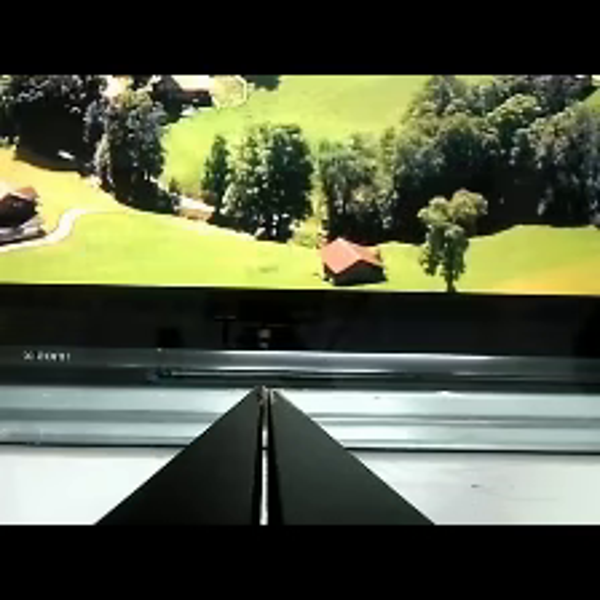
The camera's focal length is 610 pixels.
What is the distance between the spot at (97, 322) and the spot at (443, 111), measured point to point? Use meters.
~0.243 meters
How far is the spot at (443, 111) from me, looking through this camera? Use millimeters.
About 350 millimeters from the camera.
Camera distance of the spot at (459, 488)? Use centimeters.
It's 40.5 centimeters away.
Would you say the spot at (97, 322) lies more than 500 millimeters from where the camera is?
no
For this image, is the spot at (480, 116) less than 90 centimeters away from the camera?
yes
